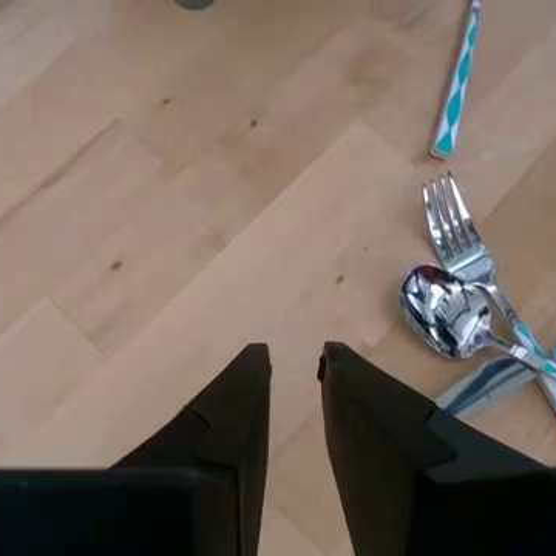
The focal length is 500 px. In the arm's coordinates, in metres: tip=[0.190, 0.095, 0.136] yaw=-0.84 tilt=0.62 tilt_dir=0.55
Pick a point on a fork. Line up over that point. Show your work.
Fork: at (461, 252)
Where the gripper would land: (239, 397)
Error right in the image ≈ 0.120 m
Error up in the image ≈ 0.077 m
Image right, in the arm's axes = (cos(yaw), sin(yaw)) = (cos(-0.84), sin(-0.84)) = (0.667, -0.745)
Image up, in the arm's axes = (-sin(yaw), cos(yaw)) = (0.745, 0.667)
Move = error right · image right + error up · image up = 0.120 · (0.667, -0.745) + 0.077 · (0.745, 0.667) = (0.137, -0.038) m
Target = tip + move = (0.190, 0.095) + (0.137, -0.038) = (0.327, 0.057) m
Distance to move = √(0.137² + (-0.038)²) = 0.142 m
Lined up before moving (within 0.02 m)? 0.142 ≥ 0.02, so no
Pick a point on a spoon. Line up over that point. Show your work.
Spoon: at (444, 303)
Where the gripper would land: (239, 397)
Error right in the image ≈ 0.100 m
Error up in the image ≈ 0.045 m
Image right, in the arm's axes = (cos(yaw), sin(yaw)) = (cos(-0.84), sin(-0.84)) = (0.667, -0.745)
Image up, in the arm's axes = (-sin(yaw), cos(yaw)) = (0.745, 0.667)
Move = error right · image right + error up · image up = 0.100 · (0.667, -0.745) + 0.045 · (0.745, 0.667) = (0.100, -0.044) m
Target = tip + move = (0.190, 0.095) + (0.100, -0.044) = (0.290, 0.051) m
Distance to move = √(0.100² + (-0.044)²) = 0.109 m
Lined up before moving (within 0.02 m)? 0.109 ≥ 0.02, so no
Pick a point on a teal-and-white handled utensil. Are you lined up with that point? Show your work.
Teal-and-white handled utensil: at (451, 115)
Where the gripper would land: (239, 397)
Error right in the image ≈ 0.125 m
Error up in the image ≈ 0.163 m
Image right, in the arm's axes = (cos(yaw), sin(yaw)) = (cos(-0.84), sin(-0.84)) = (0.667, -0.745)
Image up, in the arm's axes = (-sin(yaw), cos(yaw)) = (0.745, 0.667)
Move = error right · image right + error up · image up = 0.125 · (0.667, -0.745) + 0.163 · (0.745, 0.667) = (0.205, 0.016) m
Target = tip + move = (0.190, 0.095) + (0.205, 0.016) = (0.395, 0.111) m
Distance to move = √(0.205² + 0.016²) = 0.206 m
Lined up (within 0.02 m)? 0.206 ≥ 0.02, so no
